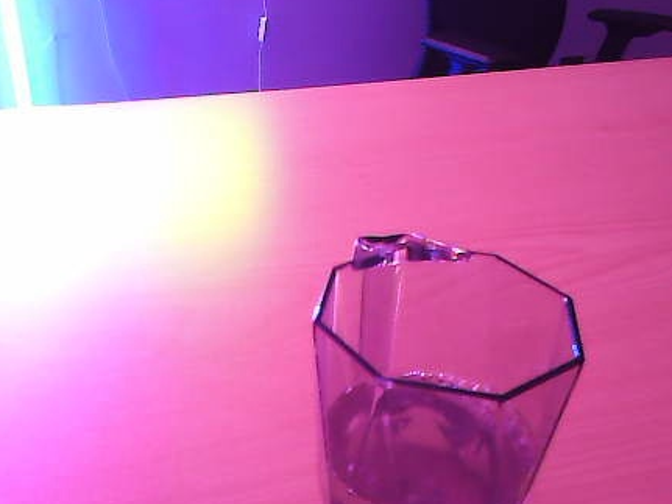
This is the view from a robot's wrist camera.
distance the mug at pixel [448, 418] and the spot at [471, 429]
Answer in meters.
Just about 0.008 m.
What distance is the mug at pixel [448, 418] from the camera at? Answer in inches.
7.4 in from the camera.
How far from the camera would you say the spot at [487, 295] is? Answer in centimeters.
Looks like 25.2 cm.
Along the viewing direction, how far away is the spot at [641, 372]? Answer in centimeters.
Somewhere near 36.2 cm.
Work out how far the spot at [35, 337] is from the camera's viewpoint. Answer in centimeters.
Approximately 36.2 cm.
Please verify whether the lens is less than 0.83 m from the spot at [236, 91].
Nope.
